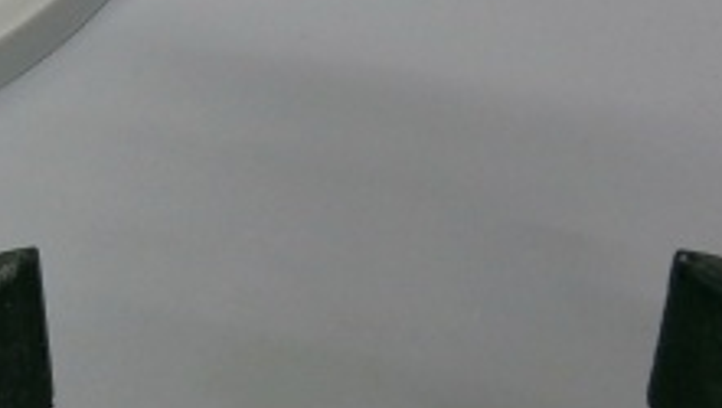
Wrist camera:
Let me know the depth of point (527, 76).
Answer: 6.6 inches
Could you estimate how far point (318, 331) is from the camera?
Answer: 5.0 inches
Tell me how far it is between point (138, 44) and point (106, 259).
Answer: 2.3 inches
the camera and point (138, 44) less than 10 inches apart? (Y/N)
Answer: Y
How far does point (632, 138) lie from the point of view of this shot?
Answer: 6.3 inches
